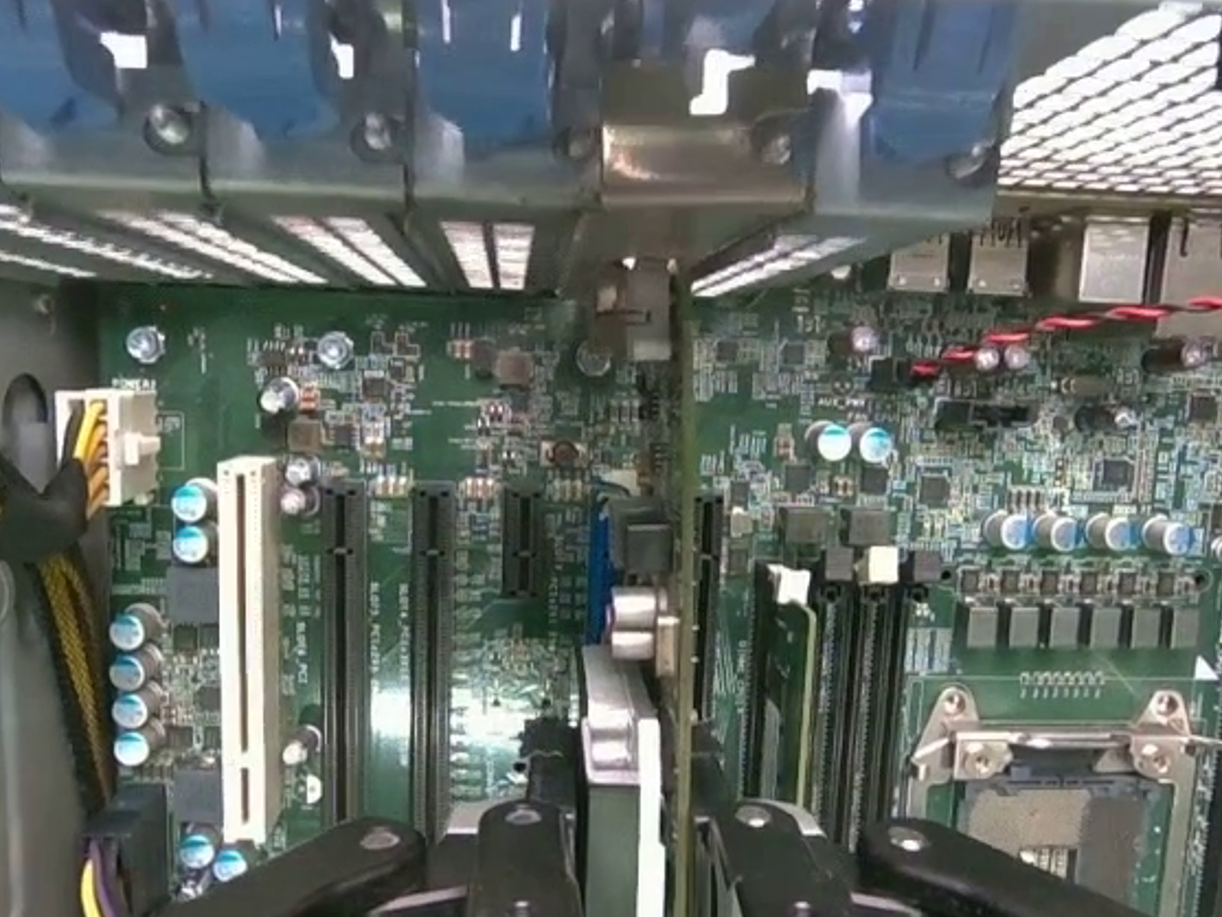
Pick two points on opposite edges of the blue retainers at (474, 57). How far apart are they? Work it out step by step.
Real size ~ 1.2 cm
Opposite edges: (418, 60), (550, 54)
Apparent size = sqrt((550 - 418)**2 + (60 - 54)**2) = 132 px
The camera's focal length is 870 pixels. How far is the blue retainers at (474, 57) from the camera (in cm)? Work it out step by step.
Depth = focal length * real size / apparent size = 870 * 1.2 / 132 = 7.9 cm
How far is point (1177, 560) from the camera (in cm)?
21.4
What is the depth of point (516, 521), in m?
0.195
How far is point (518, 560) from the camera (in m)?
0.195
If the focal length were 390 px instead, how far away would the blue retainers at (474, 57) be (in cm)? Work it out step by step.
Depth = focal length * real size / apparent size = 390 * 1.2 / 132 = 3.5 cm
